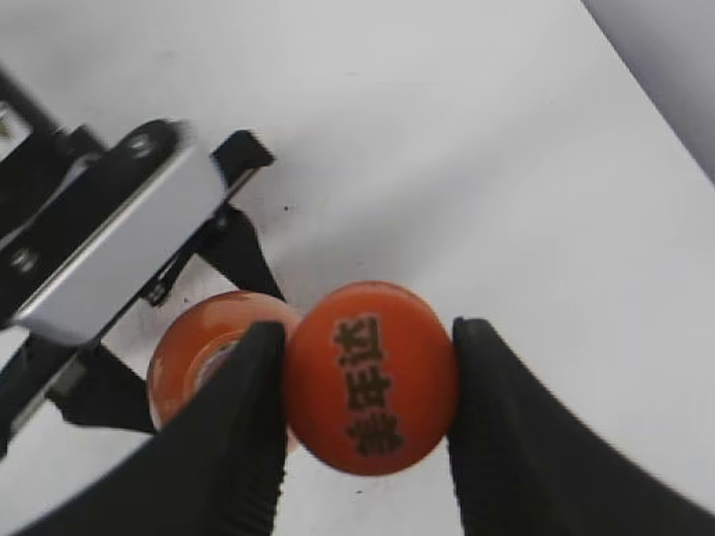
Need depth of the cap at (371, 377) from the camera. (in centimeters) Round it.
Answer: It's about 10cm away.
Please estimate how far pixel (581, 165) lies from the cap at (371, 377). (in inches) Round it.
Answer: Straight line: 16in.
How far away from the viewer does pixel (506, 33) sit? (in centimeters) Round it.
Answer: Its depth is about 47cm.
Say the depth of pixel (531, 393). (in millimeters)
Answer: The depth is 92mm.
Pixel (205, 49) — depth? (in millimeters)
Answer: I'd estimate 426mm.
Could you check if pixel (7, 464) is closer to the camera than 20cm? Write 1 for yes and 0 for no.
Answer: 0
